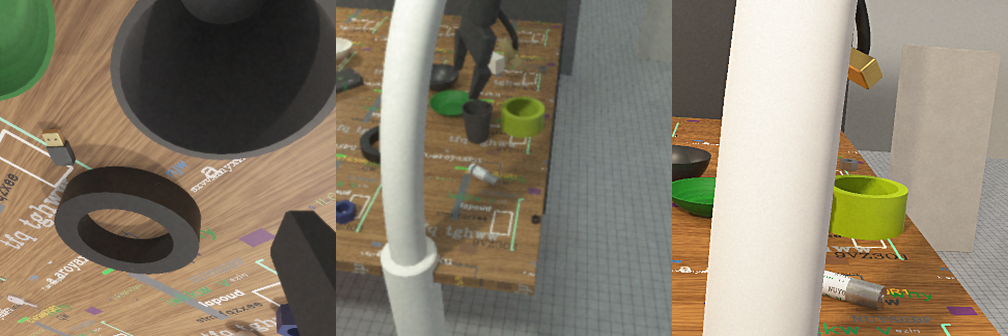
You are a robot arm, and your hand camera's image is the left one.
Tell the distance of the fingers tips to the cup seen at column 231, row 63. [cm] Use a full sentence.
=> The distance separating the cup seen at column 231, row 63 from the fingertips is 10 centimetres.
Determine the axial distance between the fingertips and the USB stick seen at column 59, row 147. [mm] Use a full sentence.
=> To be level with the USB stick seen at column 59, row 147, the gripper must still advance 143 millimetres.
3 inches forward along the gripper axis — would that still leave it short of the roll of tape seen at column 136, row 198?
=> yes
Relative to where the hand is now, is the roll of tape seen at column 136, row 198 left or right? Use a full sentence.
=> To reach the roll of tape seen at column 136, row 198, the hand has to go right.
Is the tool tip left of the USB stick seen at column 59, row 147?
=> no
